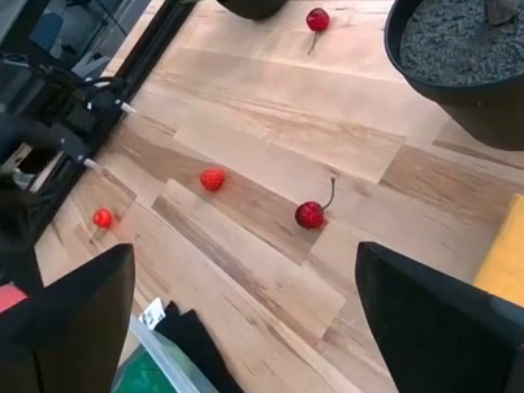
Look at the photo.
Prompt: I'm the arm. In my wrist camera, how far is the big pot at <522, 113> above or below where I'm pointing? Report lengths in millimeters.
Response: up by 14 mm

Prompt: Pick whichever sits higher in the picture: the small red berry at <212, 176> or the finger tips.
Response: the small red berry at <212, 176>

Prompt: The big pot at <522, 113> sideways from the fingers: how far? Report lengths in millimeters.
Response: right by 154 mm

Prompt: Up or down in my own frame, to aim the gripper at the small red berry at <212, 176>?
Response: down

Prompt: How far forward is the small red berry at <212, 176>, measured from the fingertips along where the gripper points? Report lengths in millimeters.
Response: approx. 320 mm

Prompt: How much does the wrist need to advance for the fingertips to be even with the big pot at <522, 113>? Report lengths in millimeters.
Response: approx. 128 mm

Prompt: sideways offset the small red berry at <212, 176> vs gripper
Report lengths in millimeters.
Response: left by 11 mm

